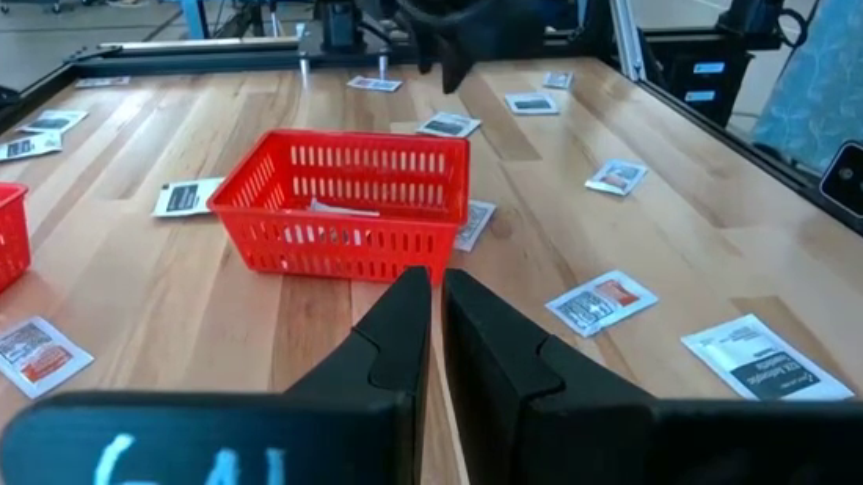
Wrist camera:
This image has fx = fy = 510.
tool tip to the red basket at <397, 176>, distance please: Something like 287 mm.
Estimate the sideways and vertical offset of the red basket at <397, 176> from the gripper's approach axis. It's 10 mm to the left and 57 mm down.
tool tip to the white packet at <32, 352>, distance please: Something like 279 mm.
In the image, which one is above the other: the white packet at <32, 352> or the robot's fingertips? The robot's fingertips appear above the white packet at <32, 352> in the image.
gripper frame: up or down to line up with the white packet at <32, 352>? Go down.
